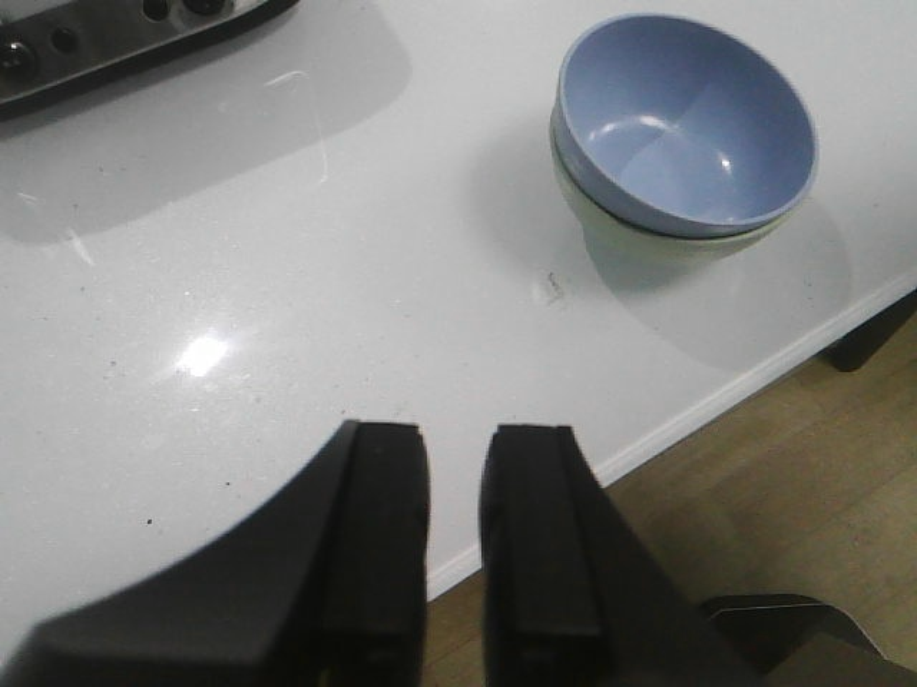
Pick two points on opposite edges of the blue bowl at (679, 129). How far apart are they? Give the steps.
Actual span ≈ 13.3 cm
Opposite edges: (556, 103), (816, 154)
Span in pixels = √((816 − 556)² + (154 − 103)²) = 265 px
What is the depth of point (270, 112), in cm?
44.8
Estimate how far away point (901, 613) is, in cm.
104.7
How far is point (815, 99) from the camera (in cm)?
44.6
